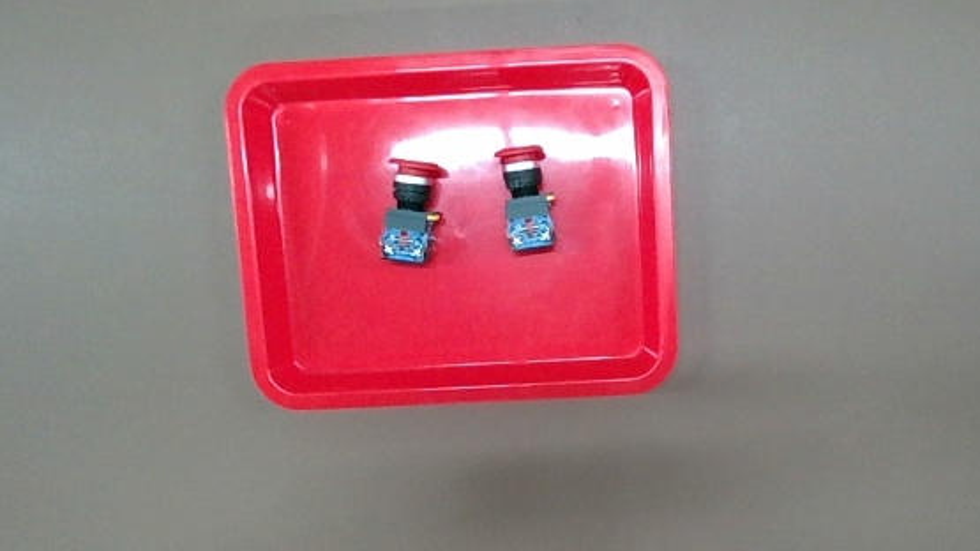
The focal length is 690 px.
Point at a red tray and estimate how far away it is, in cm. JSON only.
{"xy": [350, 329], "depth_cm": 55.6}
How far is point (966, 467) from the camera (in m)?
0.571
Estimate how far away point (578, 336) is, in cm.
55.7
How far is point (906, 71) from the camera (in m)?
0.532
